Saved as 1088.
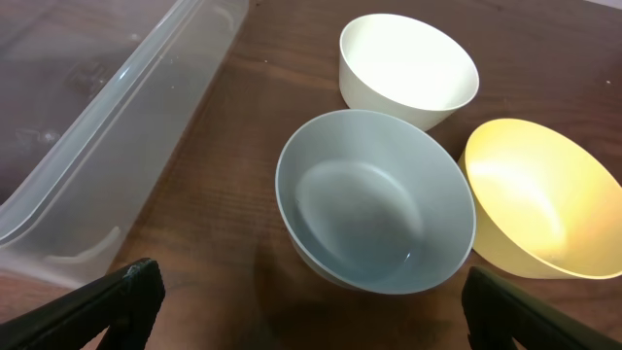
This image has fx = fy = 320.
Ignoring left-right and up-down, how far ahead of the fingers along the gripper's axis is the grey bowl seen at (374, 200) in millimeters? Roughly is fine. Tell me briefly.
Close to 134 mm.
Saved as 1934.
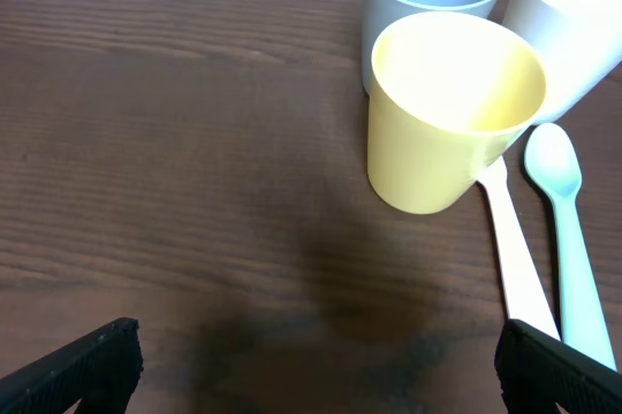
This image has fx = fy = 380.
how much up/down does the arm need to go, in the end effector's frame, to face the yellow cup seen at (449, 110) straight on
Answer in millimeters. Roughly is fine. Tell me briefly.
28 mm up.
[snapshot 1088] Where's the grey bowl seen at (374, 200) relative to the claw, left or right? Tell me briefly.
right
